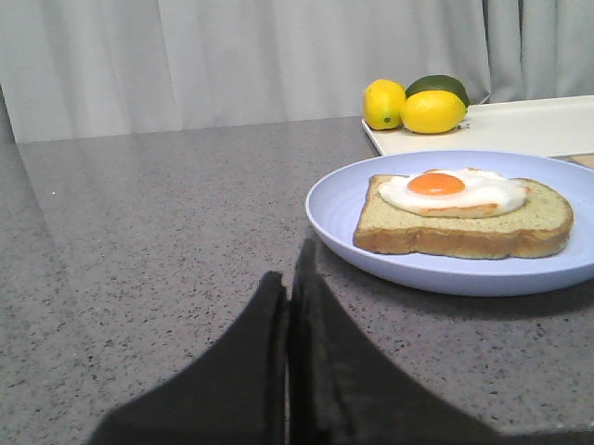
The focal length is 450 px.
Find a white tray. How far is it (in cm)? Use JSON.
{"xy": [545, 127], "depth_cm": 59.2}
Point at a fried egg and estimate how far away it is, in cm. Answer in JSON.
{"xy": [467, 192], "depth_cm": 31.9}
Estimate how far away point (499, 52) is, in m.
0.729
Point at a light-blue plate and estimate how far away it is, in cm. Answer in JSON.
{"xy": [335, 201], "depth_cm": 37.5}
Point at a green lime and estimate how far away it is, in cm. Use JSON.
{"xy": [444, 82], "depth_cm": 60.4}
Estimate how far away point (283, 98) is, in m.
0.754
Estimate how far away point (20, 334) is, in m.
0.272
